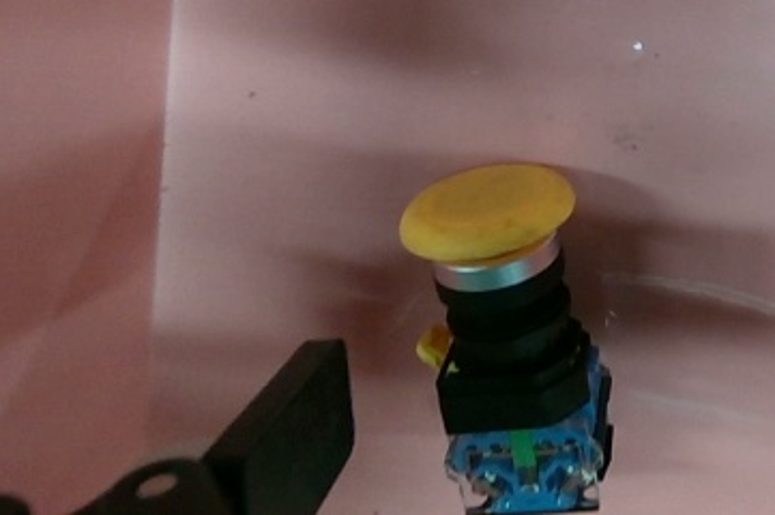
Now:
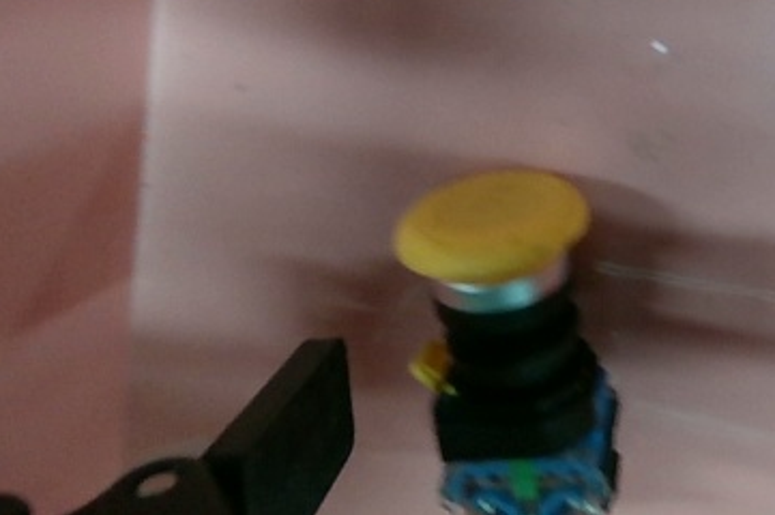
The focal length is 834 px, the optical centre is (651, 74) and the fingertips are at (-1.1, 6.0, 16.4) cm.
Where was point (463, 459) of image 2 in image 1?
[466, 432]
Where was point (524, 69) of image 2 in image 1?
[516, 71]
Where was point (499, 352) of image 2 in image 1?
[496, 329]
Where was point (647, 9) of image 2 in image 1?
[626, 12]
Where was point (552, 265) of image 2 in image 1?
[544, 245]
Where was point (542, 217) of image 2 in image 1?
[533, 202]
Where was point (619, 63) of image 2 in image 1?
[602, 62]
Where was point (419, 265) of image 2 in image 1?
[422, 249]
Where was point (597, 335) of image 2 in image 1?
[589, 317]
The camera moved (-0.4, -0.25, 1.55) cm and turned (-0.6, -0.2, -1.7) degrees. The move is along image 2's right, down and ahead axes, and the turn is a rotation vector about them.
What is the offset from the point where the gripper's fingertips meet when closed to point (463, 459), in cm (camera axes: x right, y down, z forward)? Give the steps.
Same point in image 1: (466, 432)
Lens distortion: small
Corrected for the turn = (466, 432) rotated by (0.6, 0.2, 1.7) degrees = (460, 416)
Parallax in y = 416 - 459 = -43 px
Pixels from centre = 416 - 74 = 342 px
Depth = (focal length * move down - pixels from centre * move ahead) / parallax = (834 * (-0.25) - 342 * 1.55) / (-43) = (-208.5 - 530.1) / (-43) = -738.6 / (-43) = 17.2 cm
Right of the camera = (x - centre x) * depth / focal length = (463 - 651) * 17.2 / 834 = -3.9 cm
Down from the camera = (y - centre y) * depth / focal length = (459 - 74) * 17.2 / 834 = 7.9 cm
From the fingertips = (right, down, depth) - fingertips = (-3.9, 7.9, 17.2) - (-1.1, 6.0, 16.4) = (-2.8, 1.9, 0.8) cm
Between the fingers? no
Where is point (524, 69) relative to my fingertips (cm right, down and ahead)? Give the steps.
Same point in image 1: (516, 71)
Lens distortion: small, but the point shifts too little to triangulate reliably
Estimated depth: about 18.5 cm
Right of the camera = (x - centre x) * depth / focal length = (524 - 651) * 18.5 / 834 = -2.8 cm
Down from the camera = (y - centre y) * depth / focal length = (69 - 74) * 18.5 / 834 = -0.1 cm
From the fingertips = (right, down, depth) - fingertips = (-2.8, -0.1, 18.5) - (-1.1, 6.0, 16.4) = (-1.7, -6.1, 2.1) cm
Between the fingers? no
